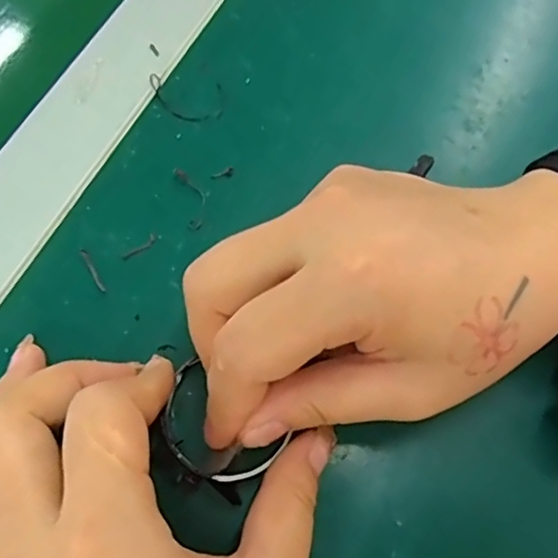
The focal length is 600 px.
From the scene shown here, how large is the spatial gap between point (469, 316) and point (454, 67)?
16.3 centimetres

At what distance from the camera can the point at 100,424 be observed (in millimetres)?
157

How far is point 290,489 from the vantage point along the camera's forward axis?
7.06 inches

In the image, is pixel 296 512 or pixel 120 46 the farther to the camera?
pixel 120 46

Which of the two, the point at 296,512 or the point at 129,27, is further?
the point at 129,27

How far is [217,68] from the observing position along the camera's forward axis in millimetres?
268

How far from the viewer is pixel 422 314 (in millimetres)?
154

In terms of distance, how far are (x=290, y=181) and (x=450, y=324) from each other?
11.3 centimetres

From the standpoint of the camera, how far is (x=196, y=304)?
7.22 inches

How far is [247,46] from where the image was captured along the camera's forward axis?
0.899 feet

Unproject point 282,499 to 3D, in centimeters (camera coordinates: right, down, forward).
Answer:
(0.1, 6.5, 17.7)

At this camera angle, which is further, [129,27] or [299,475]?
[129,27]

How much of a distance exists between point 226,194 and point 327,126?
0.058m

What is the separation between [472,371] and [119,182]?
155 mm

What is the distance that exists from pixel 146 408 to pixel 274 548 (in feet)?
0.174

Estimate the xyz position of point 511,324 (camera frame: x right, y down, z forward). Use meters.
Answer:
(0.064, 0.013, 0.164)

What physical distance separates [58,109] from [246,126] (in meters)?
0.081

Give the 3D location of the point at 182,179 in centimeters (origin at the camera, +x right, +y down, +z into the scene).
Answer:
(-3.9, -4.1, 24.2)

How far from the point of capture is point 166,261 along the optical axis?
0.756 ft

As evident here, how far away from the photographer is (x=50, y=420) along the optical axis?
173 mm

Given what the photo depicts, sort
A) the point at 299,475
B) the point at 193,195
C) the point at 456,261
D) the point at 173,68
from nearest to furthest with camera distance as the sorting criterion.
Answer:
the point at 456,261, the point at 299,475, the point at 193,195, the point at 173,68

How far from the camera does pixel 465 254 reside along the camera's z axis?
0.531ft

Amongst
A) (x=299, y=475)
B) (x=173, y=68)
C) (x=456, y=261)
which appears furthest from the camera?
(x=173, y=68)
